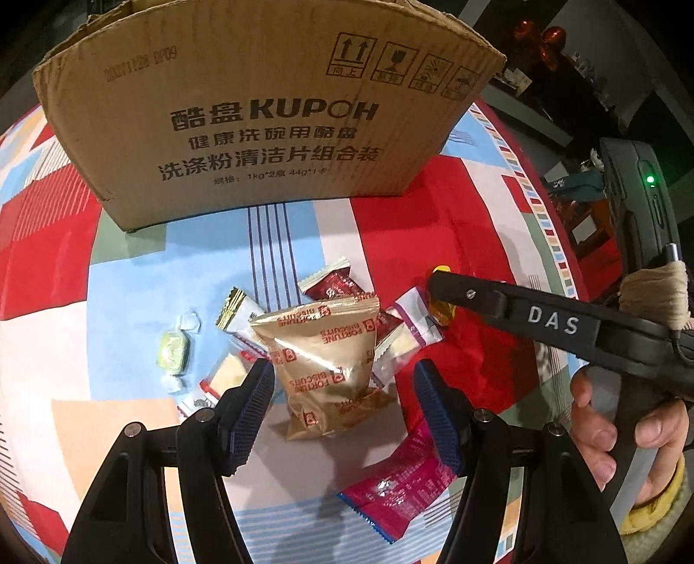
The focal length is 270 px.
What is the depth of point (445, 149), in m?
0.27
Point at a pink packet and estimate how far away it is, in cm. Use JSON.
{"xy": [410, 480], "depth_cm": 12.9}
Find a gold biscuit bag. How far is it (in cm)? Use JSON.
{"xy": [321, 345], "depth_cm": 12.6}
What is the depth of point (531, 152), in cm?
194.5
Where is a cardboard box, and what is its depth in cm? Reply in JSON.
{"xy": [181, 108], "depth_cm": 8.0}
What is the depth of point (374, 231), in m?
0.20
